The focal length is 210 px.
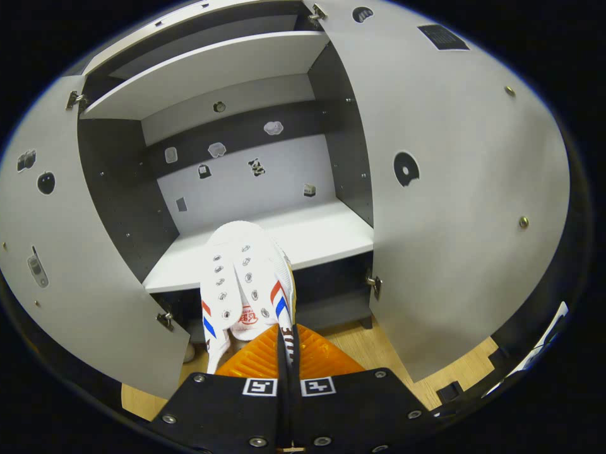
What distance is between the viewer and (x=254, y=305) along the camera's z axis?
143mm

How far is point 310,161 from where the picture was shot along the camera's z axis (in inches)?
23.95

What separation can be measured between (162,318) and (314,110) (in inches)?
30.72

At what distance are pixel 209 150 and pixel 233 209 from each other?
0.747 ft

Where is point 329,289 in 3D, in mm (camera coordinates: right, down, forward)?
(82, 209, 577)

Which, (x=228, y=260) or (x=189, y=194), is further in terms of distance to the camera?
(x=189, y=194)

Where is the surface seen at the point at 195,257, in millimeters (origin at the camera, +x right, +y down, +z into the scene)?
(-278, 90, 470)

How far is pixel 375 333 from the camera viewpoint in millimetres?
501

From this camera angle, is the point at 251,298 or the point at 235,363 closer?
the point at 235,363

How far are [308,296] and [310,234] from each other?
228 mm

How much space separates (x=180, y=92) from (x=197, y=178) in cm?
30.7

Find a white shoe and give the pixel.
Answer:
(243, 277)

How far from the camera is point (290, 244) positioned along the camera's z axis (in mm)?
444

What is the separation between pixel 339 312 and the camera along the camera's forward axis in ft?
1.63

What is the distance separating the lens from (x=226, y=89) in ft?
1.42

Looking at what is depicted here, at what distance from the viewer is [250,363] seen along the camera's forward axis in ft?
0.26

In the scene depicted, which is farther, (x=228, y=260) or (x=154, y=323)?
(x=154, y=323)

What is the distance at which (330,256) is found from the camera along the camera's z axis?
391mm
